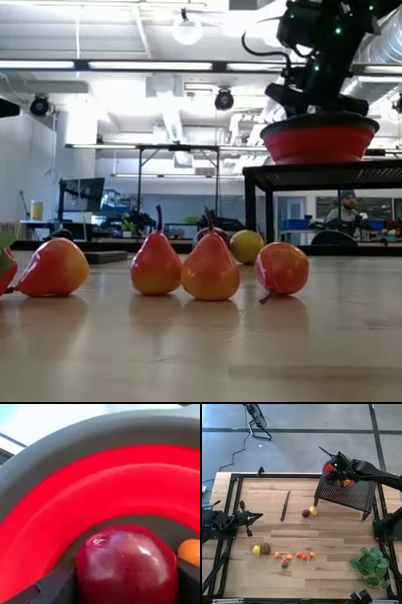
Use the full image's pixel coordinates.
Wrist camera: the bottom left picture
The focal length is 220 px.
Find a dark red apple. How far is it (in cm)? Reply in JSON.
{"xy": [125, 576], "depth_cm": 8.2}
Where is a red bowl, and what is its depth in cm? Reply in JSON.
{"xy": [89, 493], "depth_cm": 13.1}
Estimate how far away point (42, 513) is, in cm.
11.8
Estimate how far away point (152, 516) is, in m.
0.156
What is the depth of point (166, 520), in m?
0.156
